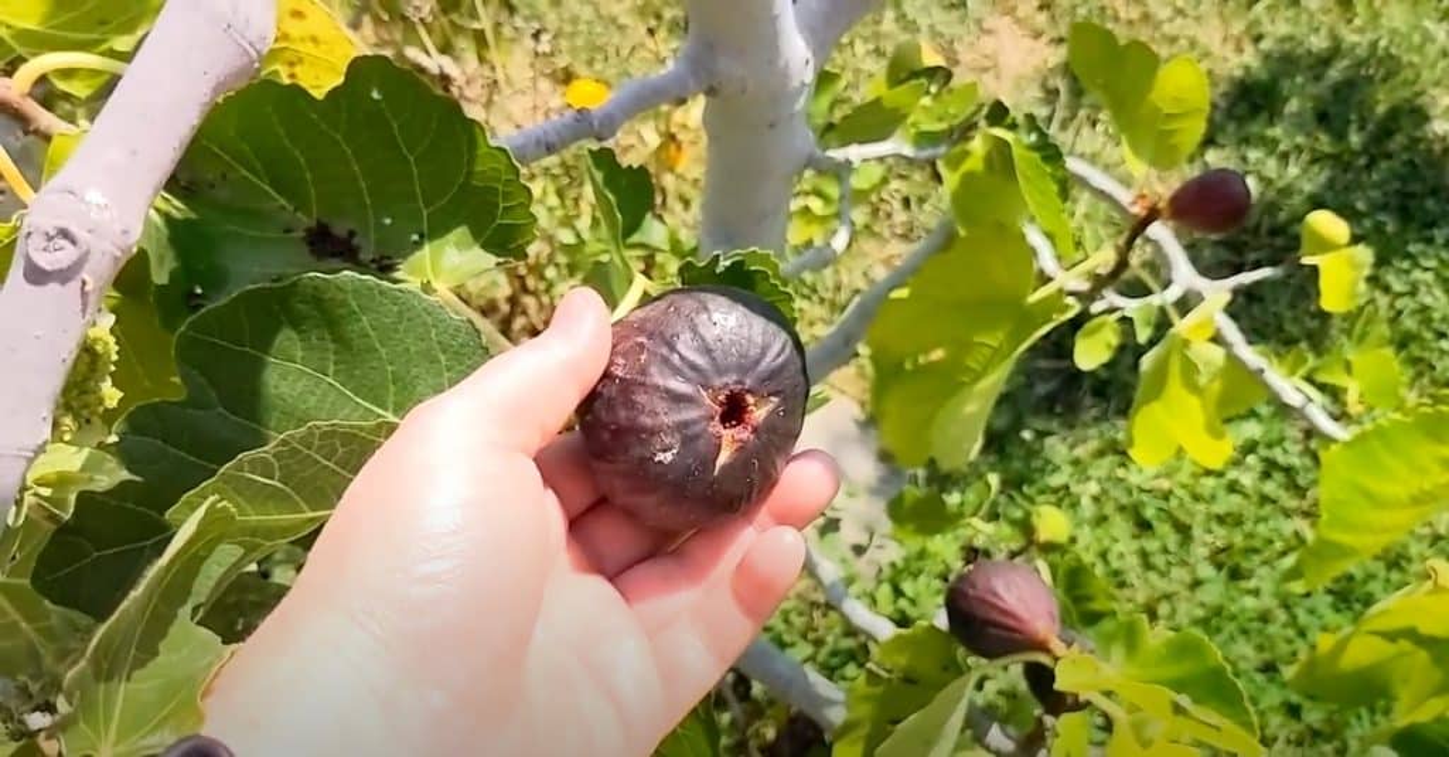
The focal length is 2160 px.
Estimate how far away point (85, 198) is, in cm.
42.4
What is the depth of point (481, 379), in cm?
55.8
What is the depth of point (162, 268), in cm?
58.7
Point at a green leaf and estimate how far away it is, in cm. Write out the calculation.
Position in the image: (256, 405)
Opposite edges: (36, 575), (418, 292)
Span in the image = √((418 - 36)² + (575 - 292)²) = 475 px
Real span ≈ 12.1 cm
Depth = focal length · real span / span in the image = 2160 · 12.1 / 475 = 55.0 cm
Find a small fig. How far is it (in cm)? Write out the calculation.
Position in the image: (695, 408)
Opposite edges: (637, 518), (752, 295)
Span in the image = √((752 - 637)² + (518 - 295)²) = 251 px
Real span ≈ 6.5 cm
Depth = focal length · real span / span in the image = 2160 · 6.5 / 251 = 55.9 cm
